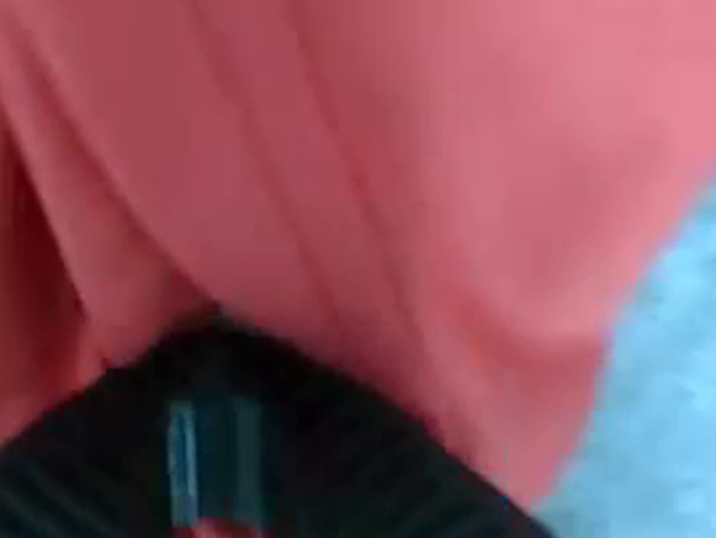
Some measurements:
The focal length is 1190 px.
The camera is separated from pixel (563,478) by 146 millimetres.
The z-distance from the camera to pixel (54,512) is 102 millimetres.
Seen from the camera, pixel (377,33) lies at a depth of 103 millimetres.
In this image, the depth of pixel (205,1) is roughly 102 millimetres.
The camera's distance to pixel (590,335) comes out to 125 millimetres.
Along the camera's viewing axis, pixel (96,433) is 112 millimetres out.
